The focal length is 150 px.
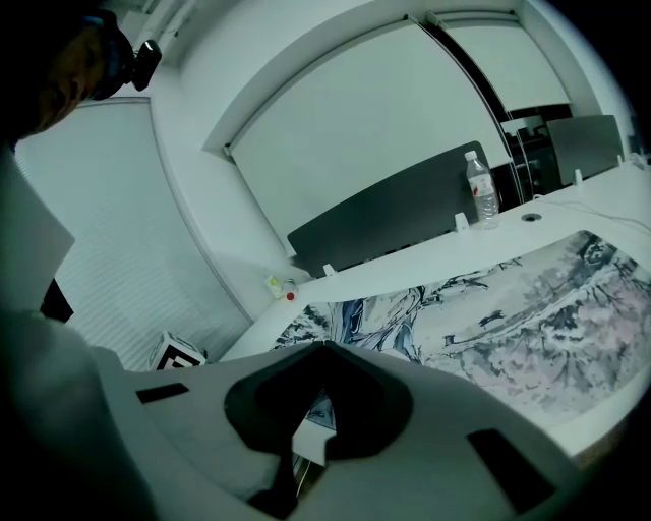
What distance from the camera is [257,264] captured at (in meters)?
0.78

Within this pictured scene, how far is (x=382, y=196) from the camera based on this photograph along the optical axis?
45.8 centimetres

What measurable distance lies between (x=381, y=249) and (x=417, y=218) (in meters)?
0.17

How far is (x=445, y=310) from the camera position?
0.22 meters

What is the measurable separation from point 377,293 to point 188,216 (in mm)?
834

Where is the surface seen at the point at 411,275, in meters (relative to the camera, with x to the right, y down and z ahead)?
(0.224, 0.028, 0.371)

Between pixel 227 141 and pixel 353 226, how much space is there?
969 mm

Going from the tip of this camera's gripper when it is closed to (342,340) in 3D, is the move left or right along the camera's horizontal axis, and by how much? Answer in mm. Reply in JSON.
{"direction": "right", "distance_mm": 42}

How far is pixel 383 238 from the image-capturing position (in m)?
0.52

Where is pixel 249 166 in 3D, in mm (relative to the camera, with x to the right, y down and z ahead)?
(-440, -570, 749)

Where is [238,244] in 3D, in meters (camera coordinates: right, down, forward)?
(-0.443, -0.101, 0.718)

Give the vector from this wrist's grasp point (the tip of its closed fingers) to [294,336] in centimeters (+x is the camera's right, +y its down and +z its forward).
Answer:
(-7.9, 14.5, 29.1)

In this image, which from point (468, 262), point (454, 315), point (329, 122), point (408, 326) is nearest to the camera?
point (454, 315)

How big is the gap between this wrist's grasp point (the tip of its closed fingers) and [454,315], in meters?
0.24

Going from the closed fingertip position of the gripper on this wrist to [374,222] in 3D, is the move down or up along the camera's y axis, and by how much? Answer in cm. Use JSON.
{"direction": "up", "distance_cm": 19.9}

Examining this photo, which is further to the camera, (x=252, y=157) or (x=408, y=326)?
(x=252, y=157)

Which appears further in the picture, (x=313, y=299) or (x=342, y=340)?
(x=313, y=299)

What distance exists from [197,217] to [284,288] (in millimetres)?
533

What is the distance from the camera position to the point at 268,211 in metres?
0.84

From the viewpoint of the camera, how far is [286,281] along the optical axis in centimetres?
72.0

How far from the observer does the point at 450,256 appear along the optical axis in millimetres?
338

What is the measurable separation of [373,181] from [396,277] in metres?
0.44

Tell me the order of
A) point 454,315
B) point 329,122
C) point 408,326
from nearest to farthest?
point 454,315 < point 408,326 < point 329,122

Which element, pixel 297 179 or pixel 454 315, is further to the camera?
pixel 297 179

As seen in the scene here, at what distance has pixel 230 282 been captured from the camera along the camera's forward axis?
0.63m

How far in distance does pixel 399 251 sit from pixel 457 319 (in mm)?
362

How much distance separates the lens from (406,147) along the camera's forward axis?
0.49 m
